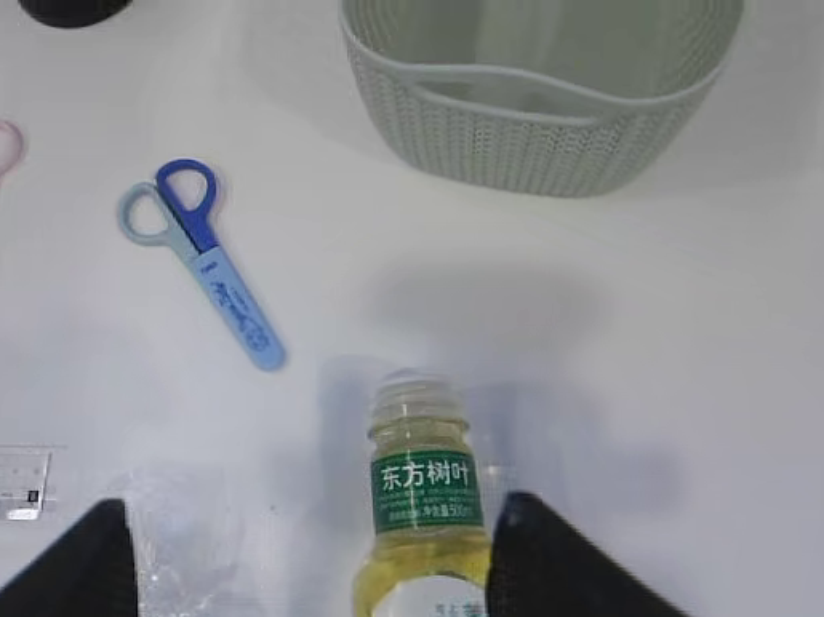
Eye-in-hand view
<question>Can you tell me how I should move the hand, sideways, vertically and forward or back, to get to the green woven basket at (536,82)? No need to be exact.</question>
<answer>83 mm right, 45 mm up and 187 mm forward in the hand's frame.</answer>
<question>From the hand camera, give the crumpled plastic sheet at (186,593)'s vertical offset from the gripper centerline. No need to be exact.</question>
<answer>Target offset 158 mm down.</answer>
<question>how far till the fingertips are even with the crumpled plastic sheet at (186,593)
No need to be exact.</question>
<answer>Approx. 163 mm.</answer>
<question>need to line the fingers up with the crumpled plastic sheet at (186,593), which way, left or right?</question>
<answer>left</answer>
